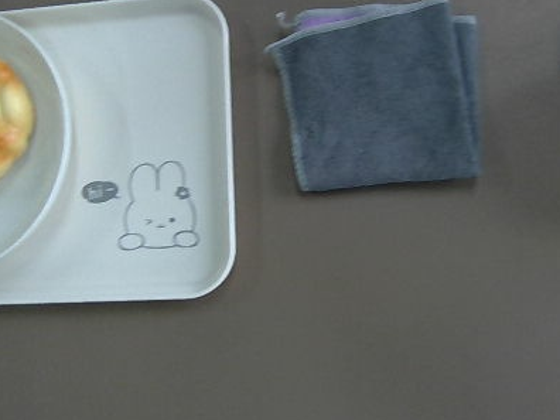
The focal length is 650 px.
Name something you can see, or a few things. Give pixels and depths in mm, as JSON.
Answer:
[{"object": "folded grey cloth", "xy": [378, 94], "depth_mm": 439}]

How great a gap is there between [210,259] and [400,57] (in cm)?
19.1

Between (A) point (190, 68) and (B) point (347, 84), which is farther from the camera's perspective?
(A) point (190, 68)

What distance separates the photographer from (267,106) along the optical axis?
464 mm

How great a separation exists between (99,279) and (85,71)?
0.153m

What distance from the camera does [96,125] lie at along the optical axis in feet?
1.601

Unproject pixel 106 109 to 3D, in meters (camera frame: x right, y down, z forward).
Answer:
(-0.126, -0.073, 0.487)

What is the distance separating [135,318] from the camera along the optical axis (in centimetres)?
47.2

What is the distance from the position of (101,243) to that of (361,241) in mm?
187

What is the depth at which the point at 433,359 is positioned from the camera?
422 millimetres

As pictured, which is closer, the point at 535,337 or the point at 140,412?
the point at 535,337

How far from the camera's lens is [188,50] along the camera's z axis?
0.480 m

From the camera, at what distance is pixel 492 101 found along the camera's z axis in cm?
42.5

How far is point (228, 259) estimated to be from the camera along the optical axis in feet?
1.499

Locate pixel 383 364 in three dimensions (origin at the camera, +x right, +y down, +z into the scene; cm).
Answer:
(6.9, 10.2, 42.9)

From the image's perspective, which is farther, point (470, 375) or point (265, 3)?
point (265, 3)

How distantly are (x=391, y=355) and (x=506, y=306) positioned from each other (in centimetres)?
8.2

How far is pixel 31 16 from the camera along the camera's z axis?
49.8cm
